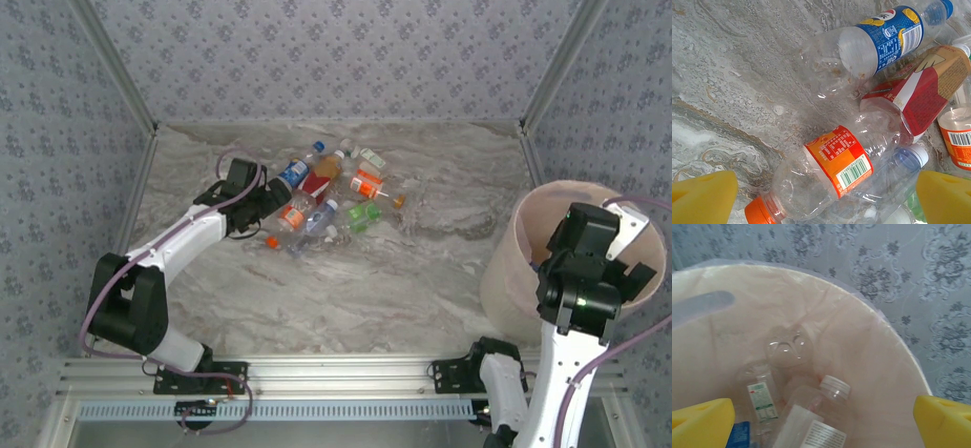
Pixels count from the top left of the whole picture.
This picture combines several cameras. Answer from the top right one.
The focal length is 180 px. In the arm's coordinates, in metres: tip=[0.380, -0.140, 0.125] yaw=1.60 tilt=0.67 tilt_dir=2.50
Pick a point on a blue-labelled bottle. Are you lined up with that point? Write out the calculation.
Blue-labelled bottle: at (882, 37)
Going straight down, the gripper lands at: (785, 155)
Gap right in the image ~ 0.080 m
Gap up in the image ~ 0.112 m
Image right, in the arm's axes = (cos(yaw), sin(yaw)) = (cos(1.60), sin(1.60)) = (-0.029, 1.000)
Image up, in the arm's axes = (-sin(yaw), cos(yaw)) = (-1.000, -0.029)
Move = gap right * image right + gap up * image up = 0.080 * (-0.029, 1.000) + 0.112 * (-1.000, -0.029) = (-0.114, 0.077) m
Goal = tip + move = (0.380, -0.140) + (-0.114, 0.077) = (0.266, -0.063) m
Distance to move = sqrt((-0.114)**2 + 0.077**2) = 0.138 m
Lined up (within 0.02 m)? 0.138 >= 0.02, so no
